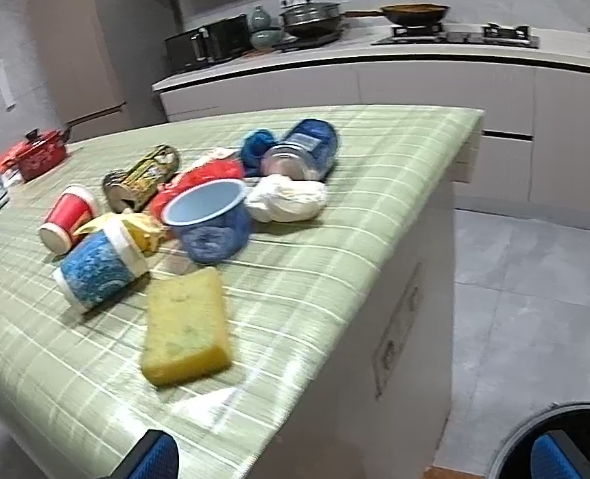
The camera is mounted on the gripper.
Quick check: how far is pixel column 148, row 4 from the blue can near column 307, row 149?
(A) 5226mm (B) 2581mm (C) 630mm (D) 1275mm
B
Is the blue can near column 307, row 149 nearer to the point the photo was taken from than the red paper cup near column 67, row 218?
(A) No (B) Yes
B
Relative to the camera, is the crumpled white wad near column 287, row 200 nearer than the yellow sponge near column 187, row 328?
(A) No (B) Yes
A
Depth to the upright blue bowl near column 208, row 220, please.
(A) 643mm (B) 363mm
B
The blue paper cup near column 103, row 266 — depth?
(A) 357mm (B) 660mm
A
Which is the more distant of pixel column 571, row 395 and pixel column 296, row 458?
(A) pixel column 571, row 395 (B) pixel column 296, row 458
A
